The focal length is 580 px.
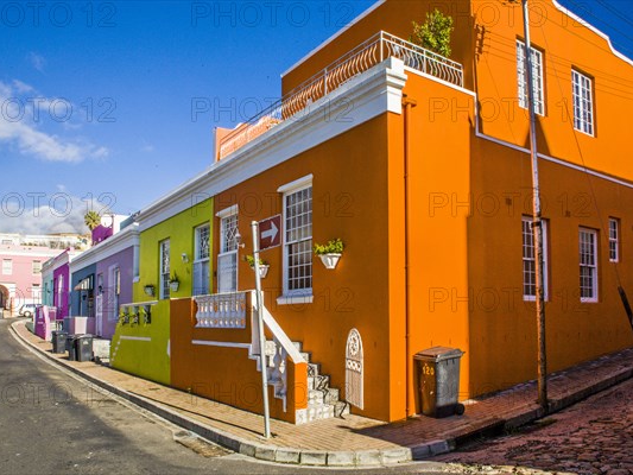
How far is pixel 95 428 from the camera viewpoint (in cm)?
957

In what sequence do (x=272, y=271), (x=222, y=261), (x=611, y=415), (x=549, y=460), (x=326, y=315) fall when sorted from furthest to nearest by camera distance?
1. (x=222, y=261)
2. (x=272, y=271)
3. (x=326, y=315)
4. (x=611, y=415)
5. (x=549, y=460)

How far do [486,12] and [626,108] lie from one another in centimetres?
637

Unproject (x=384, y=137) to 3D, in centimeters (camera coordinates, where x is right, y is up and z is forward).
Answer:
(108, 160, 926)

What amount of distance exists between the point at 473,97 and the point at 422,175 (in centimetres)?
218

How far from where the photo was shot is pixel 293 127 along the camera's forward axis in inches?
448

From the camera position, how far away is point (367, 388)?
9.10 m

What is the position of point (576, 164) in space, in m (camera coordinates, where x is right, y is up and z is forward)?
(5.87, 1.65, 13.18)

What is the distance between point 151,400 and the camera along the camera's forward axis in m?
11.7

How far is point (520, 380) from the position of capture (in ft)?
35.9

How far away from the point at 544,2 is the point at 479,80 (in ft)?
11.6

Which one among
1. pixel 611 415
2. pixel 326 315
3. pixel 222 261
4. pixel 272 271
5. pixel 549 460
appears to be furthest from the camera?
pixel 222 261

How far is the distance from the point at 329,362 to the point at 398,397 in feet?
5.32

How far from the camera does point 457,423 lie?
838 centimetres

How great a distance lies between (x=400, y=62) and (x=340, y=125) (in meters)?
1.58

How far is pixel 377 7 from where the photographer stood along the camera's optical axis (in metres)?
13.8

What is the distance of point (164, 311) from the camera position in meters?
14.3

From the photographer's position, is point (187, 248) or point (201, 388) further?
point (187, 248)

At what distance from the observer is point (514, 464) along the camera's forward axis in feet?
21.5

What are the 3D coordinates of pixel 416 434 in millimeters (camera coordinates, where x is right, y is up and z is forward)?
(1357, -2678, 7916)

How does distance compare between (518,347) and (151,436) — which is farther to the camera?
(518,347)

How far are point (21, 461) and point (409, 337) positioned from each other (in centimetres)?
568

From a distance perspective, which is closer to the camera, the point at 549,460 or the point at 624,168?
the point at 549,460
